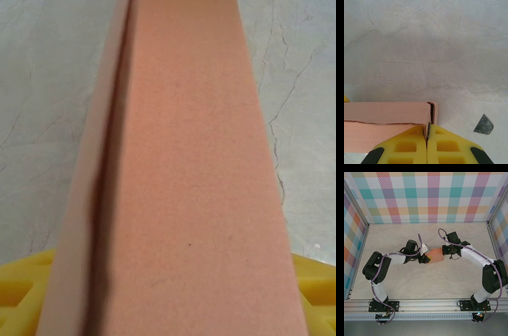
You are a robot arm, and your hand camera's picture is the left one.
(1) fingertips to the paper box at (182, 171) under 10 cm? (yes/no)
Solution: yes
